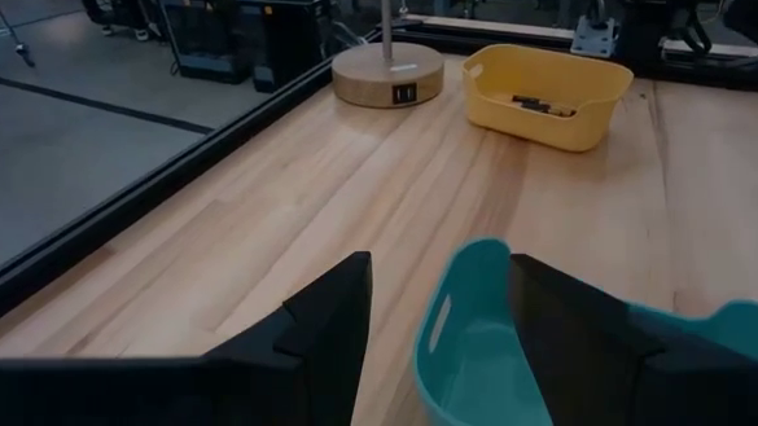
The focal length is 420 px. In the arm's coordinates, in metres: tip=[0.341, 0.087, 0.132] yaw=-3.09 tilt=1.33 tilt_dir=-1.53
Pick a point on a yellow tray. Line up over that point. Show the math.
Yellow tray: pixel (547, 93)
Going straight down, the gripper lands: below the image
Error right in the image ≈ 0.157 m
Error up in the image ≈ 0.376 m
Image right, in the arm's axes = (cos(yaw), sin(yaw)) = (cos(-3.09), sin(-3.09)) = (-0.999, -0.052)
Image up, in the arm's axes = (-sin(yaw), cos(yaw)) = (0.052, -0.999)
Move = error right · image right + error up · image up = 0.157 · (-0.999, -0.052) + 0.376 · (0.052, -0.999) = (-0.137, -0.384) m
Goal = tip + move = (0.341, 0.087) + (-0.137, -0.384) = (0.204, -0.297) m
Distance to move = √((-0.137)² + (-0.384)²) = 0.408 m
Lined up before the move (within 0.02 m)? 0.408 ≥ 0.02, so no
